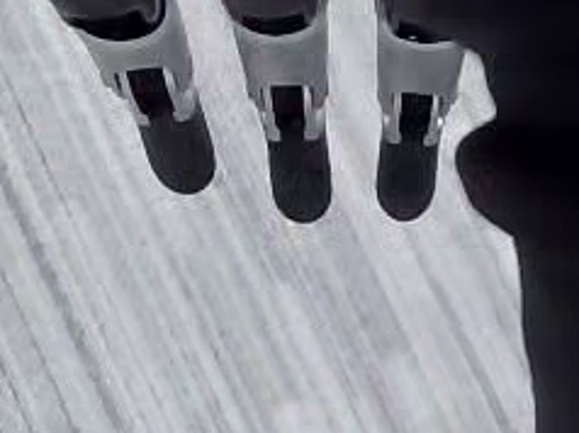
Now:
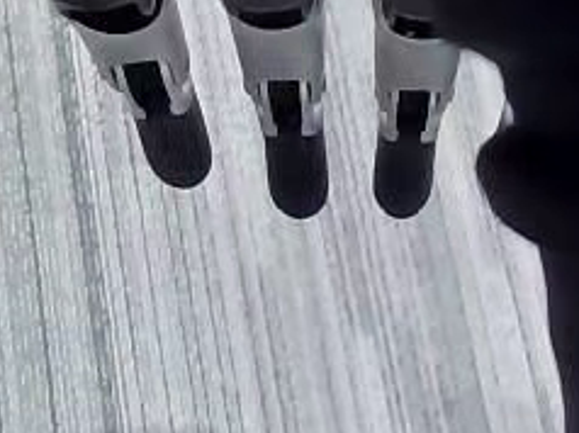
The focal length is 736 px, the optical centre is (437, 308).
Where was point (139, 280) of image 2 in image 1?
[95, 291]
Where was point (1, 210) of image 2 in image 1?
out of view
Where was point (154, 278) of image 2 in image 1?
[106, 286]
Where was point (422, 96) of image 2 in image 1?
on the gripper
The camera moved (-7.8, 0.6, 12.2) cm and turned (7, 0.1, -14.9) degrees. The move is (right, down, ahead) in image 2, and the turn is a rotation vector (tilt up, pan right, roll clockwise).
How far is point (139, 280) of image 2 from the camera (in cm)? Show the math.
Match in image 1: (95, 291)
Lens distortion: small
Corrected for the turn = (95, 291) rotated by (-7, -0.1, 14.9) degrees = (99, 292)
Disparity in x = 99 − 139 = -40 px
Pixels from centre = 99 − 437 = -338 px
Depth = (focal length × move right − pixels from centre × move ahead) ÷ disparity = (736 × (-7.8) − (-338) × 12.2) ÷ (-40) = (-5740.8 − (-4123.6)) ÷ (-40) = -1617.2 ÷ (-40) = 40.4 cm
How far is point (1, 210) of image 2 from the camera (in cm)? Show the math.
Match in image 1: out of view, so can't triangulate
Depth by eye ≈ 38.6 cm
